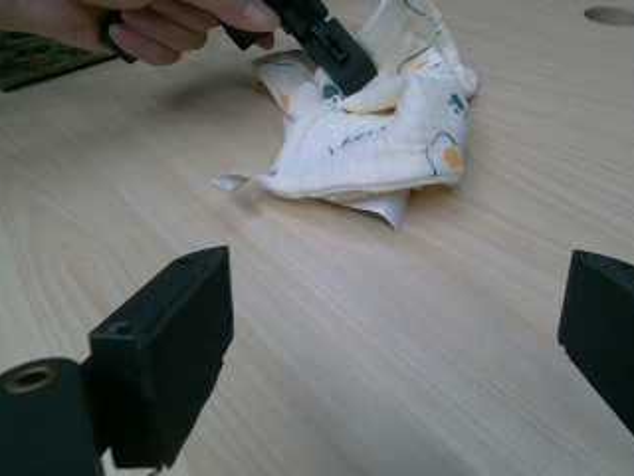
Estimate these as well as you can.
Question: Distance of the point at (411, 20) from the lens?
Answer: 24.5 cm

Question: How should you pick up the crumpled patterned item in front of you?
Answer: Pinch a raised fold firmly and lift slowly, checking that the white sheet underneath doesn't come along unless it's wanted.

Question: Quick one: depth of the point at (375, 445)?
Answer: 13.4 cm

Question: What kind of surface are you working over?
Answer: A light wood-grain tabletop

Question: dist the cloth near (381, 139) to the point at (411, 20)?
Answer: 9.9 cm

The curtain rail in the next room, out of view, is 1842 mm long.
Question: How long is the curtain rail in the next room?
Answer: 1842 mm

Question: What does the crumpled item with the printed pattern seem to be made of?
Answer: It seems to be made of soft, thin woven fabric.

